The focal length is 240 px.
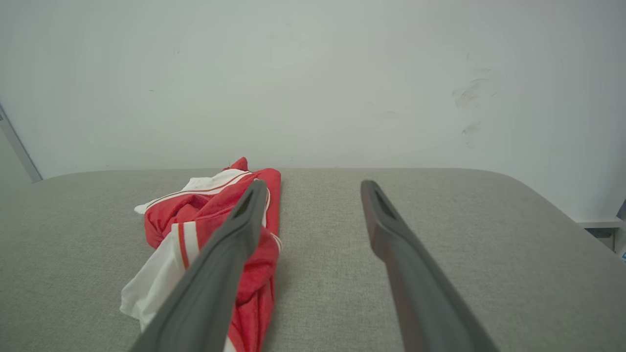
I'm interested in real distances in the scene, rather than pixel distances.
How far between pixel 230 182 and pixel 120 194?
234 mm

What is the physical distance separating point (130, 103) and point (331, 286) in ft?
2.590

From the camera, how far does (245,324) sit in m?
0.184

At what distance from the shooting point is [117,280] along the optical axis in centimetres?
25.6

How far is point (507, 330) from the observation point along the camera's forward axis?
192 millimetres

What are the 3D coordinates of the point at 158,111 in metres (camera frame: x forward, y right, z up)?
(0.695, -0.449, 0.182)

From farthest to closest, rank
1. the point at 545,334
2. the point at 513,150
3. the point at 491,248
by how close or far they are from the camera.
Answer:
1. the point at 513,150
2. the point at 491,248
3. the point at 545,334

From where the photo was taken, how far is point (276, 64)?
0.602m

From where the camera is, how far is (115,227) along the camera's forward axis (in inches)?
13.37

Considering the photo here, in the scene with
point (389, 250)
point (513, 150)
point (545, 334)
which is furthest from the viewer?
point (513, 150)

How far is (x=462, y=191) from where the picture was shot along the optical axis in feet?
1.257

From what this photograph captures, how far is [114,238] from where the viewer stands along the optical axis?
316mm

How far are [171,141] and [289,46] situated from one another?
459 mm

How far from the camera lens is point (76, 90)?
27.52 inches

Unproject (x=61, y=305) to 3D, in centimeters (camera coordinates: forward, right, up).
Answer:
(23.2, -26.1, -13.9)

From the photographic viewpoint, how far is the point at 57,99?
71.9cm

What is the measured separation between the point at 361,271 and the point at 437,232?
0.120m

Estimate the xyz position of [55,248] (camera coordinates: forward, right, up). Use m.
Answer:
(0.307, -0.350, -0.103)

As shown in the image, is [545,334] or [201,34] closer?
[545,334]

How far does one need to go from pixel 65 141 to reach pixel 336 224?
39.92 inches

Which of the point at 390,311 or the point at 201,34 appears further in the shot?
the point at 201,34

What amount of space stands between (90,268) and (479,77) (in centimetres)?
80.5
